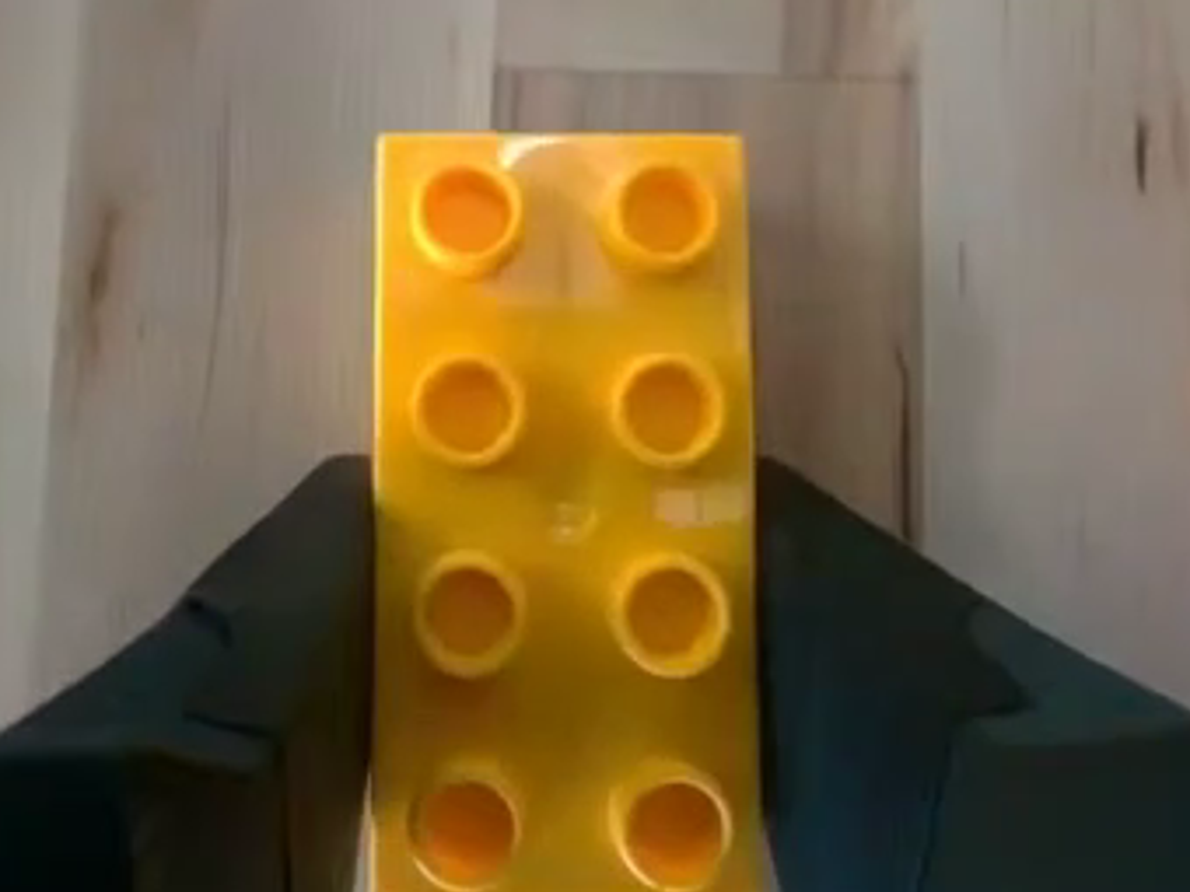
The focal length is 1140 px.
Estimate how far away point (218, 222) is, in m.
0.108
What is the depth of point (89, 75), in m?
0.111
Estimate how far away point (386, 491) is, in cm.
8.7
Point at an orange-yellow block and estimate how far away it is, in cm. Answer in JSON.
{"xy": [561, 446], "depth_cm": 8.7}
